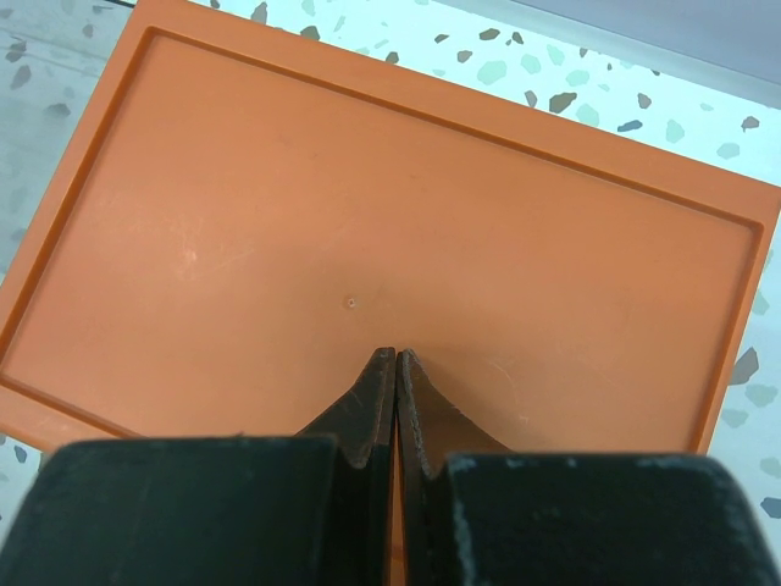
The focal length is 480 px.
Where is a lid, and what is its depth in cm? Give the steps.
Location: (275, 204)
Edge pixels: (43, 202), (718, 408)
Apparent size = √((718 - 43)² + (408 - 202)²) = 706 px
Real size ≈ 22.8 cm
Distance from the camera = focal length · real size / apparent size = 480 · 22.8 / 706 = 15.5 cm
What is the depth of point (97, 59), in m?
0.34
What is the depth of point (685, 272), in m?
0.15
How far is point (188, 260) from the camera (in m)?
0.16
